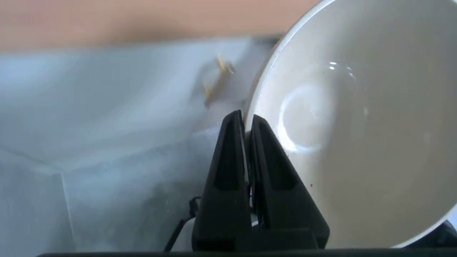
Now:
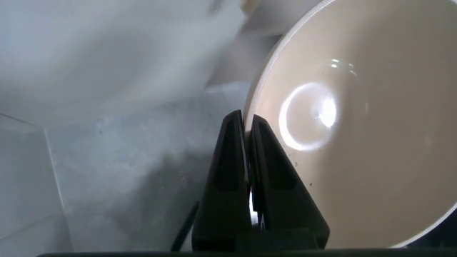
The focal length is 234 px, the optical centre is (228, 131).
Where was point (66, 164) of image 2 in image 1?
[77, 197]
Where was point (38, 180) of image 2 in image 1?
[56, 210]
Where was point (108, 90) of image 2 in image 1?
[120, 144]
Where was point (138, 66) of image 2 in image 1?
[143, 131]
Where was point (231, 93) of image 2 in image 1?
[212, 135]
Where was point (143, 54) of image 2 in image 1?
[147, 126]
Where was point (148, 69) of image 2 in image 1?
[149, 131]
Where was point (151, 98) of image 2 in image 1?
[148, 145]
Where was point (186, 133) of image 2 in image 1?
[175, 169]
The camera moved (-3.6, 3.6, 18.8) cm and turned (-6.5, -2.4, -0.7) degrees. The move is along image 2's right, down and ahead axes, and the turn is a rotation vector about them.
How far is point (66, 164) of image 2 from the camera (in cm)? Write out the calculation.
Match in image 1: (77, 197)
Lens distortion: small
Without the rotation = (77, 197) rotated by (6.5, 2.4, 0.7) degrees = (93, 166)
Shift in x = 93 - 66 = 27 px
Pixels from centre = 93 - 228 = -135 px
Depth = (focal length * move right - pixels from centre * move ahead) / shift = (234 * (-3.6) - (-135) * 18.8) / 27 = (-842.4 - (-2538)) / 27 = 1695.6 / 27 = 62.8 cm
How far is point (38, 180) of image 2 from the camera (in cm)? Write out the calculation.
Match in image 1: (56, 210)
Lens distortion: small
Without the rotation = (56, 210) rotated by (6.5, 2.4, 0.7) degrees = (75, 178)
Shift in x = 75 - 38 = 37 px
Pixels from centre = 75 - 228 = -153 px
Depth = (focal length * move right - pixels from centre * move ahead) / shift = (234 * (-3.6) - (-153) * 18.8) / 37 = (-842.4 - (-2876.4)) / 37 = 2034 / 37 = 55.0 cm
